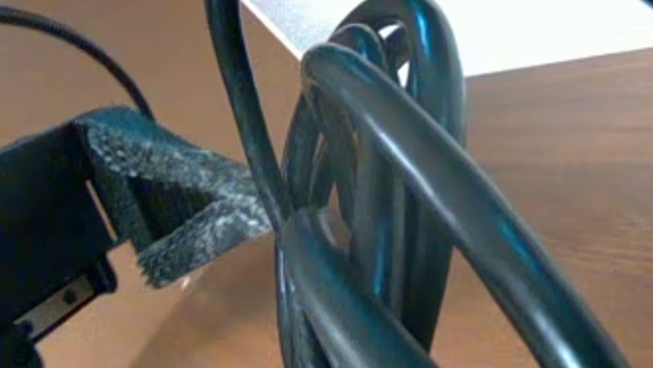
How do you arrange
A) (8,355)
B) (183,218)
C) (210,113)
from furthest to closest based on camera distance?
1. (210,113)
2. (183,218)
3. (8,355)

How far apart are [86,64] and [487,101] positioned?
1.959 feet

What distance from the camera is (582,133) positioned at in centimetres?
59.9

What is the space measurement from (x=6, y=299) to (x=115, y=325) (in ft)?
2.807

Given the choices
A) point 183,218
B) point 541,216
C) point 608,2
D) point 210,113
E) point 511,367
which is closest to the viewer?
point 183,218

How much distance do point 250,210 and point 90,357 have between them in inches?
35.64

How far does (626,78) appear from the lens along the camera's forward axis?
0.612 m

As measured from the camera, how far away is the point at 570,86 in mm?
670

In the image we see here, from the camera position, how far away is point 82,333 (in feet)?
3.250

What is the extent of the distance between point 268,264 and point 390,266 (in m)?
0.834

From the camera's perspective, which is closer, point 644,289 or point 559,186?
point 644,289

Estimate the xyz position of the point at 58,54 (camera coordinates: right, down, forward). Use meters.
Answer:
(-0.389, -0.186, 0.978)

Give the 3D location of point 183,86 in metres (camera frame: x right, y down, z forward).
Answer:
(-0.227, -0.154, 1.061)

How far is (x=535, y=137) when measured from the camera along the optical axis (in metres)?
0.652

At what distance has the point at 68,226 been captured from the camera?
8.92 inches

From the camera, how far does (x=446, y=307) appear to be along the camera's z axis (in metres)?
0.565

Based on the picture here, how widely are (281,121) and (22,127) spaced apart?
15.96 inches

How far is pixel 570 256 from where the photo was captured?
19.79 inches

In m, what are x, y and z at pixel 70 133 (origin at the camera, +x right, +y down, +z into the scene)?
(-0.087, -0.017, 0.226)

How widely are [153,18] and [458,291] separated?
2.307 feet

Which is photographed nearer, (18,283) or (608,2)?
(18,283)

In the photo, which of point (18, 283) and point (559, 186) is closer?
point (18, 283)

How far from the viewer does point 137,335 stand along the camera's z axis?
3.361 feet
